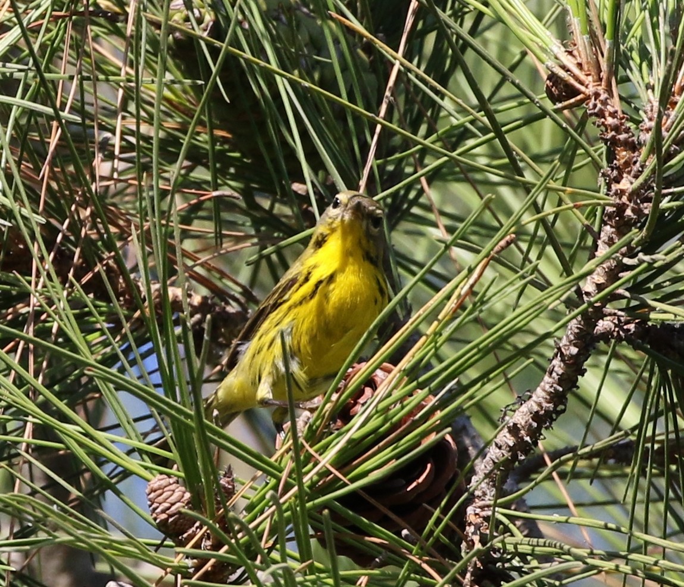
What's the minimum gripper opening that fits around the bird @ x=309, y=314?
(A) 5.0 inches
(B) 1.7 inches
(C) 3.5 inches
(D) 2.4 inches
(B) 1.7 inches

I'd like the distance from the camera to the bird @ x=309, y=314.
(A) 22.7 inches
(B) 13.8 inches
(A) 22.7 inches

